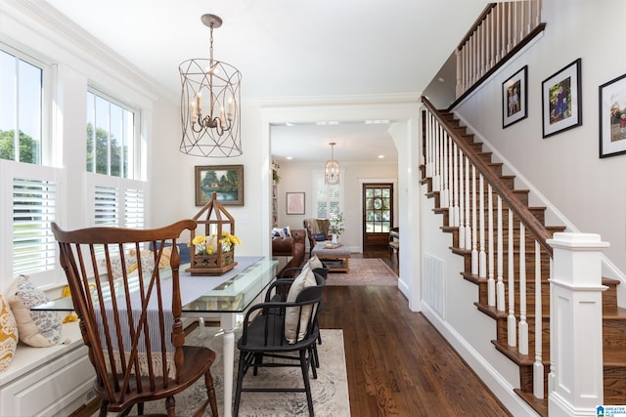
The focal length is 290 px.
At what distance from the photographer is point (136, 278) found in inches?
81.5

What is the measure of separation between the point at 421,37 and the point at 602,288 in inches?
83.0

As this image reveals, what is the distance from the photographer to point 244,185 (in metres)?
3.65

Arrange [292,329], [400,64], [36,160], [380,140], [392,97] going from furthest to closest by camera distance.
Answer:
1. [380,140]
2. [392,97]
3. [400,64]
4. [36,160]
5. [292,329]

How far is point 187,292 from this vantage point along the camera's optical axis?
1.69 m

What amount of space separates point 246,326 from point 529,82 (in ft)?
11.1

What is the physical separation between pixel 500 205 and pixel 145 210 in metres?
3.29

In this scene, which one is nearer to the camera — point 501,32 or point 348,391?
point 348,391

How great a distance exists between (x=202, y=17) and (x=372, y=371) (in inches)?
114

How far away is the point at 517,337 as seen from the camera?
1.82 meters

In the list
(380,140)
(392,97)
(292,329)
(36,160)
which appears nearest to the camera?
(292,329)

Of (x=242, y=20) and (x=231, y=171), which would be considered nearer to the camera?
(x=242, y=20)

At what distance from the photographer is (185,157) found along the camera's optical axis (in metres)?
3.76

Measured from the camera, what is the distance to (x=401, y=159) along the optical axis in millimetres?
4141

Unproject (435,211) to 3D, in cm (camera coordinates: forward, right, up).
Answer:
(301, 129, -3)

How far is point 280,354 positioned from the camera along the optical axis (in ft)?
7.79

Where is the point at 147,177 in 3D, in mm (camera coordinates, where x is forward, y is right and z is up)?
(3139, -1822, 344)

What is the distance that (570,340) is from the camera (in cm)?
132

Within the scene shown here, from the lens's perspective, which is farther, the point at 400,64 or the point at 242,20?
the point at 400,64

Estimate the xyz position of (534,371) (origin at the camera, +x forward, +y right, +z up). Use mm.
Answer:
(1613, 1251, -922)

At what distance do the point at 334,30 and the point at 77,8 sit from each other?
1.82 m

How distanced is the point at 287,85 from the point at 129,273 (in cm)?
243

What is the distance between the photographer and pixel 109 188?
103 inches
